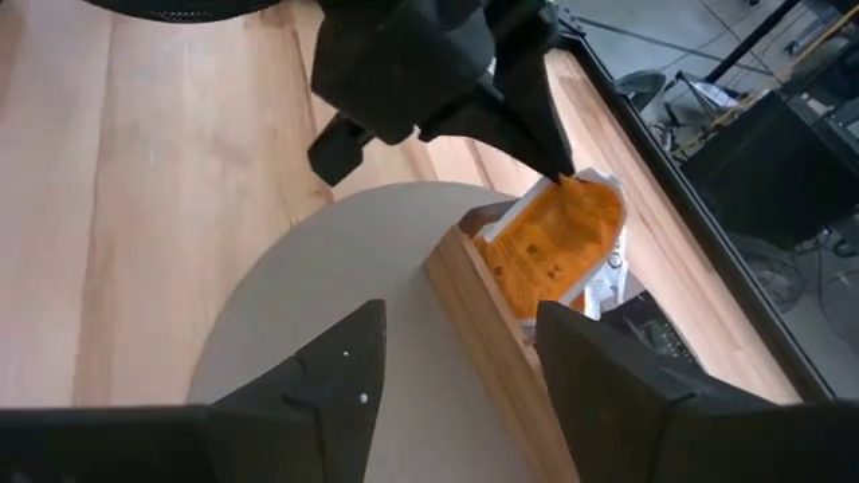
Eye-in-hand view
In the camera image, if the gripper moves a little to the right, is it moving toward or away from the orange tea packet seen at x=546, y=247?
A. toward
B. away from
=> A
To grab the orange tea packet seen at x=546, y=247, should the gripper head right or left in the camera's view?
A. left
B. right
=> B
